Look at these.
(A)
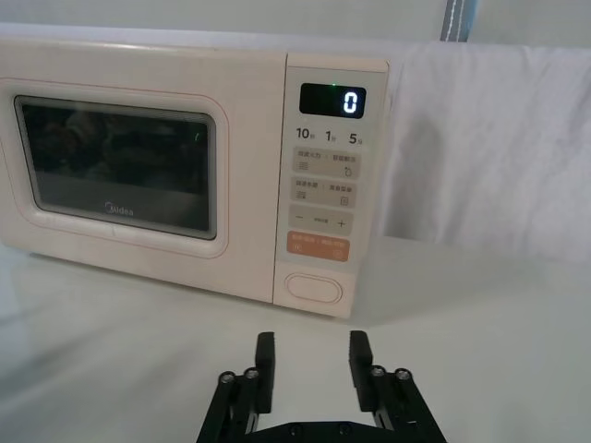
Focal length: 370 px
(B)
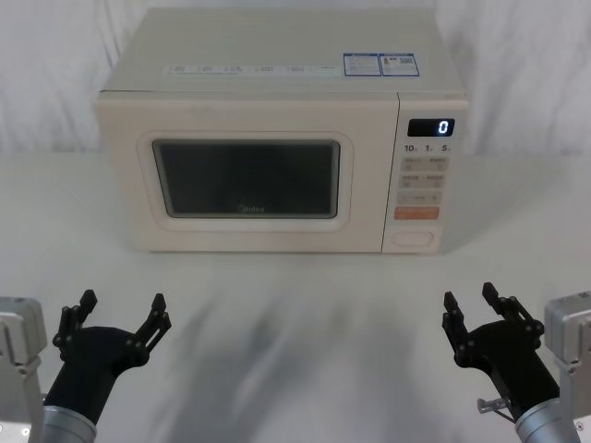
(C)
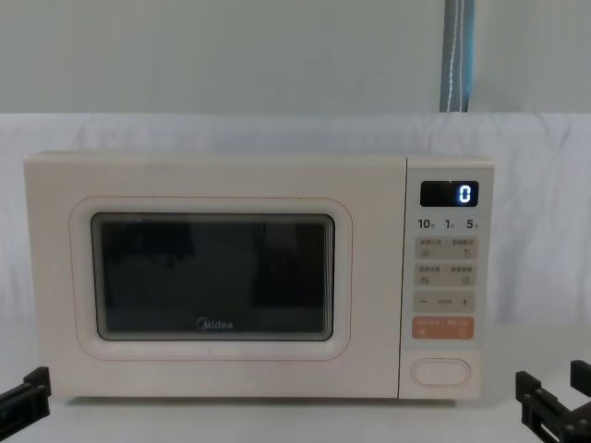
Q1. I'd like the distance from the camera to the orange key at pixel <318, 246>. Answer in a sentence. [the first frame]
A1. The estimated depth of the orange key at pixel <318, 246> from the camera is 34.1 centimeters.

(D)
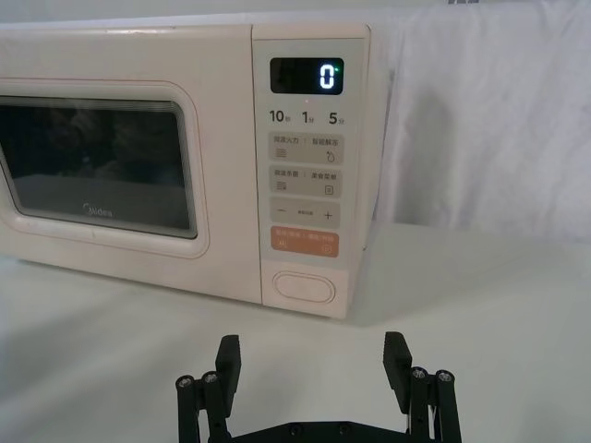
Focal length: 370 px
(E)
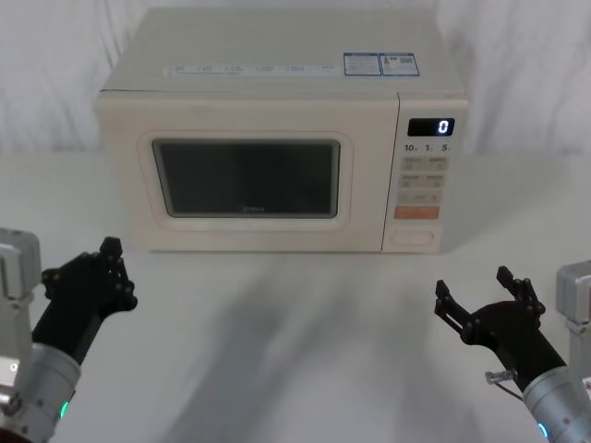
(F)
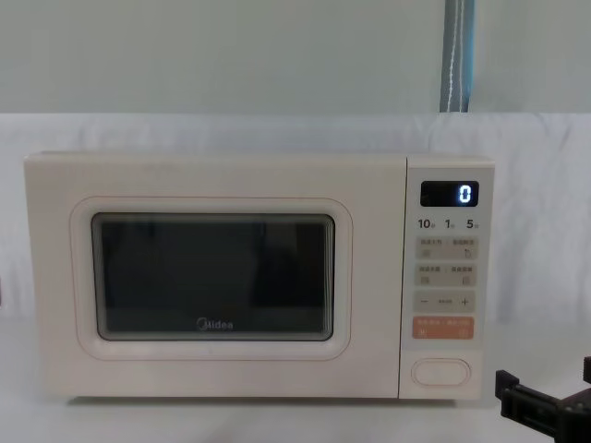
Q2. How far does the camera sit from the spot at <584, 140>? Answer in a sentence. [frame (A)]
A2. The estimated depth of the spot at <584, 140> from the camera is 55.3 centimeters.

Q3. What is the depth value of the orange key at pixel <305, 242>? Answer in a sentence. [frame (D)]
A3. The depth of the orange key at pixel <305, 242> is 30.8 centimeters.

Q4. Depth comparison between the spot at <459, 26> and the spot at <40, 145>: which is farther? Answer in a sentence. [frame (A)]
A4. Given the spot at <459, 26> and the spot at <40, 145>, the farther one from the lens is the spot at <459, 26>.

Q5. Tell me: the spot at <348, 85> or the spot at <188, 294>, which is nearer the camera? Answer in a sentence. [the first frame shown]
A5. When the spot at <348, 85> and the spot at <188, 294> are compared by distance to the camera, the closer is the spot at <348, 85>.

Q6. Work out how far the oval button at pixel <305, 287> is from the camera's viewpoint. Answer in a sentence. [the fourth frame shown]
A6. The distance between the lens and the oval button at pixel <305, 287> is 32.7 centimeters.

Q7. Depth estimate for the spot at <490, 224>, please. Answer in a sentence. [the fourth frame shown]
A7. The z-distance from the camera to the spot at <490, 224> is 59.4 centimeters.

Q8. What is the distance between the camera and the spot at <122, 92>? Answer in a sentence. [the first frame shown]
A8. In camera coordinates, the spot at <122, 92> has a depth of 33.1 centimeters.

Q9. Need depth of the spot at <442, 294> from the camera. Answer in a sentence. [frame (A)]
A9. Relative to the camera, the spot at <442, 294> sits at a depth of 44.5 centimeters.

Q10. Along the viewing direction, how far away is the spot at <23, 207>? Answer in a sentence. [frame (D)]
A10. The spot at <23, 207> has a depth from the camera of 39.4 centimeters.

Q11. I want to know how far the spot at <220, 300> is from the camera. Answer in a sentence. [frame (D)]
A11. The distance between the lens and the spot at <220, 300> is 37.7 centimeters.

